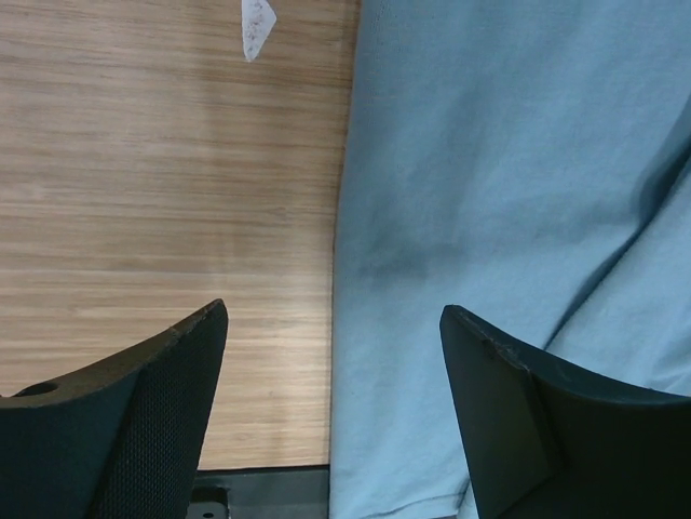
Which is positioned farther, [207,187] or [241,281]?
[241,281]

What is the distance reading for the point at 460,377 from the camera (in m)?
0.127

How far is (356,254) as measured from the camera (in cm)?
16.0

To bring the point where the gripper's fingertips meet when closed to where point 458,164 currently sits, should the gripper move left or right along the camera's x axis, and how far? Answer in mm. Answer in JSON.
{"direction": "right", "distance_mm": 41}

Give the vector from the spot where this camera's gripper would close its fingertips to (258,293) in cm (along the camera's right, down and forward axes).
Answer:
(-3.1, -0.6, 1.7)

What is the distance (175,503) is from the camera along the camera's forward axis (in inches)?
4.02

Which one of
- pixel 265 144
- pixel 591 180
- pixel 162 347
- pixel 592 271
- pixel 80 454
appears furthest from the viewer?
pixel 592 271

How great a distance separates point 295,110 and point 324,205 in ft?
0.111

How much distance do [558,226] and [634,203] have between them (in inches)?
1.18

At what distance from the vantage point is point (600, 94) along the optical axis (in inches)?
5.31

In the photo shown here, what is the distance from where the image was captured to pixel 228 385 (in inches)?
7.67

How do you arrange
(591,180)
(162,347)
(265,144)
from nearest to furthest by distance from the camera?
1. (162,347)
2. (265,144)
3. (591,180)

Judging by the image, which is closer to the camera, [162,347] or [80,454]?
[80,454]

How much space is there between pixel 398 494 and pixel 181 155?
0.769 feet

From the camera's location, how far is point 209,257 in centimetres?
15.4

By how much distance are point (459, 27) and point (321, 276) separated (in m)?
0.095

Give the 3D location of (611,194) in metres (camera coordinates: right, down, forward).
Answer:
(0.100, -0.026, 0.159)

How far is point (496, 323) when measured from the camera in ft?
0.631

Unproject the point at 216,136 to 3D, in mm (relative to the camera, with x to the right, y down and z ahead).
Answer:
(-40, -38, 129)

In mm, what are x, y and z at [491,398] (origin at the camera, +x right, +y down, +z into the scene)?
(35, 33, 102)

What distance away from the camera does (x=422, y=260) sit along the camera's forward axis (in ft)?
0.544

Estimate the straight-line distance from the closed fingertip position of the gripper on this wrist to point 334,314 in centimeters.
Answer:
2.8

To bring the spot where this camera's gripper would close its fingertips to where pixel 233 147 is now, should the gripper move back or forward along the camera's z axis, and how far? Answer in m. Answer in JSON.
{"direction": "back", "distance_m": 0.018}

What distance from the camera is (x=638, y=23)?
4.86 inches

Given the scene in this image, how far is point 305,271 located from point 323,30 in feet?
0.270

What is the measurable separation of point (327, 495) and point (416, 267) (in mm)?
176

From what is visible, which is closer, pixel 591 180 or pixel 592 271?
pixel 591 180
